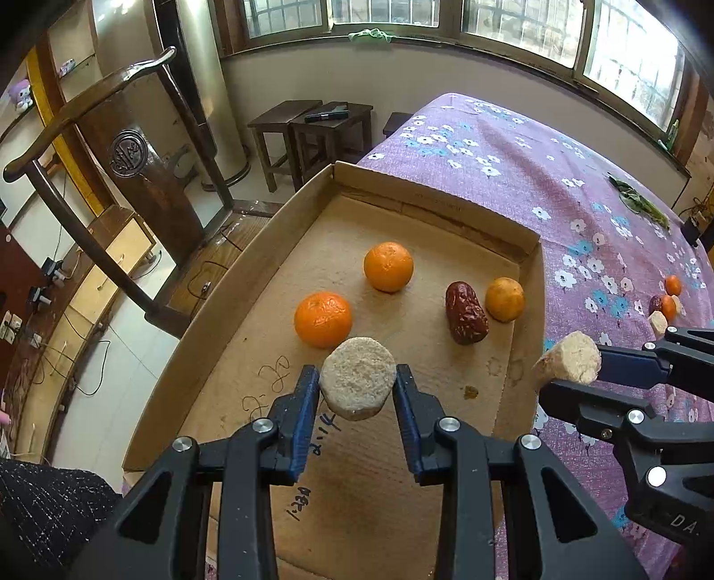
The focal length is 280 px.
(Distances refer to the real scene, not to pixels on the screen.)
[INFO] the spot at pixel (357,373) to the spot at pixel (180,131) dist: 190 centimetres
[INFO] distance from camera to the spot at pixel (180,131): 121 centimetres
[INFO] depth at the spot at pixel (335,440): 15 centimetres
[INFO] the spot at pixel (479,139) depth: 37 centimetres
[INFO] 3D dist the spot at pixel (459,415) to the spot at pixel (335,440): 8 centimetres
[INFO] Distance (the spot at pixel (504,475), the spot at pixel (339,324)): 12 centimetres
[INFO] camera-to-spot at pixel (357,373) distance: 10 centimetres
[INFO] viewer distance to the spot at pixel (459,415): 16 centimetres
